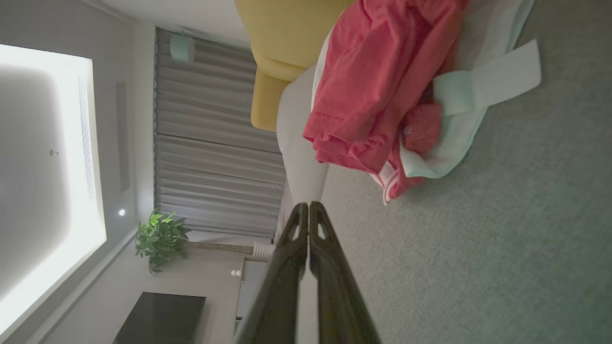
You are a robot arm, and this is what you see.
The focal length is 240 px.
deeper of the spot at (420, 200) and the spot at (341, 192) = The spot at (341, 192).
depth of the spot at (81, 135) = 238.2cm.
which nearer the spot at (530, 331) or the spot at (477, 208) = The spot at (530, 331).
distance from camera to the spot at (139, 234) = 316.2cm.
the spot at (530, 331) distance from the spot at (420, 200) = 9.2cm.
